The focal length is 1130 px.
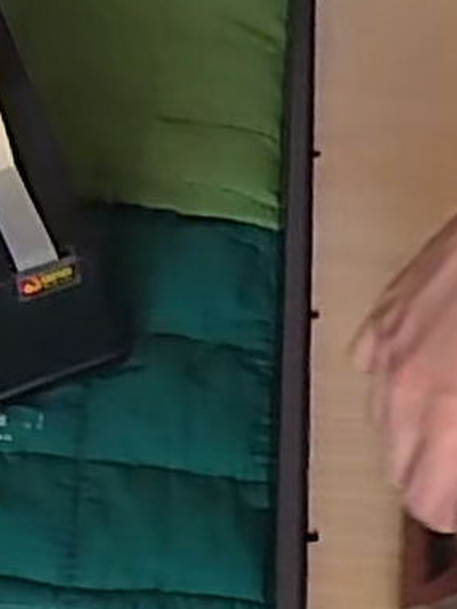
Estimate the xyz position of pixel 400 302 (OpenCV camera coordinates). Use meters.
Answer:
(0.064, -0.001, 0.424)

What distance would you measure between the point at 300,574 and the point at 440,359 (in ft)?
0.503

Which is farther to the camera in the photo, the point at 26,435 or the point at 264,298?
the point at 264,298

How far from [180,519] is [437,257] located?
188mm

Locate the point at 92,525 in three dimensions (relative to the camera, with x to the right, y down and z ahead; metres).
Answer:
(-0.063, 0.102, 0.516)

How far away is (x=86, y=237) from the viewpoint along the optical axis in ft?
2.025

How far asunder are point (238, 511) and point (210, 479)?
0.022m

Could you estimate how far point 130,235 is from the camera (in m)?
0.624

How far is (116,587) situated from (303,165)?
0.270m

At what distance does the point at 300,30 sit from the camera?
738 mm

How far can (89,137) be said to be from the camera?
0.646m

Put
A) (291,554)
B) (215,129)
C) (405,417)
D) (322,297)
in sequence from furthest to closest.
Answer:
(215,129) → (322,297) → (291,554) → (405,417)

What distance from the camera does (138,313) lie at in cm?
59.2

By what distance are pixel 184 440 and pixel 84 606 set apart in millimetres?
98

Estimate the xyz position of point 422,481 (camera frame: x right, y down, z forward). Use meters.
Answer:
(0.072, 0.065, 0.415)

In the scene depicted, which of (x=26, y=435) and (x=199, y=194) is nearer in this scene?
(x=26, y=435)

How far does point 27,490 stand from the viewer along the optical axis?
0.526 m

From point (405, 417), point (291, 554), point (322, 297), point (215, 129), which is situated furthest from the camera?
point (215, 129)

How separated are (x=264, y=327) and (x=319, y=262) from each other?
46 mm

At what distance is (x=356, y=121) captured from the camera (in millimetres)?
682

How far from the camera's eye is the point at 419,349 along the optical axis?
15.90 inches

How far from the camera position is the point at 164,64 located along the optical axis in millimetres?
696
